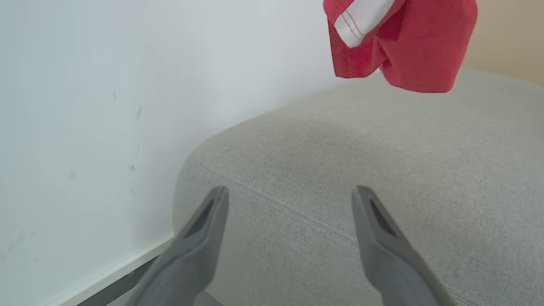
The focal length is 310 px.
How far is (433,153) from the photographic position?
0.443 m

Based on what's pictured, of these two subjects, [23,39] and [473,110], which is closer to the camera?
[23,39]

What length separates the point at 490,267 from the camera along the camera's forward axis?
27.6 centimetres

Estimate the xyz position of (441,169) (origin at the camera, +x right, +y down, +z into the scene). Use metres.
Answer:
(0.228, 0.022, 0.403)

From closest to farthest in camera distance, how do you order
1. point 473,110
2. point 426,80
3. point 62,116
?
point 426,80
point 62,116
point 473,110

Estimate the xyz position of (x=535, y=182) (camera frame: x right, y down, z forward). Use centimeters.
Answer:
(35.3, 3.8, 38.7)

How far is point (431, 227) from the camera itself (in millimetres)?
318

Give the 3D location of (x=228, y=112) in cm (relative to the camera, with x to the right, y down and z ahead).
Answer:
(-9.2, -8.8, 69.8)

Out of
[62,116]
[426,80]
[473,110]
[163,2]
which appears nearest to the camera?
[426,80]

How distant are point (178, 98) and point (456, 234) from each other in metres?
0.496

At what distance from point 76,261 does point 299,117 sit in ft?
1.501

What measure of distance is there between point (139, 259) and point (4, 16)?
1.444 feet

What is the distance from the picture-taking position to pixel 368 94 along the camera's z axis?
68.5 centimetres

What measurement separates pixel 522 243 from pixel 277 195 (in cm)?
27.1

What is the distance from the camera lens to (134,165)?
1.838 ft

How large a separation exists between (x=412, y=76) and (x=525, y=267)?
8.56 inches

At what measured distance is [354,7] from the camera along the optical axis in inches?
11.22

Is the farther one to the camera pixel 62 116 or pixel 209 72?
pixel 209 72

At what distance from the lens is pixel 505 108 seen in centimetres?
66.2

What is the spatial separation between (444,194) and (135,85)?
0.482m

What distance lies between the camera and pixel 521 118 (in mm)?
616

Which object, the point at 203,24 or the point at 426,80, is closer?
the point at 426,80

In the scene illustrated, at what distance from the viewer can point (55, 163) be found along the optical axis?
1.511ft
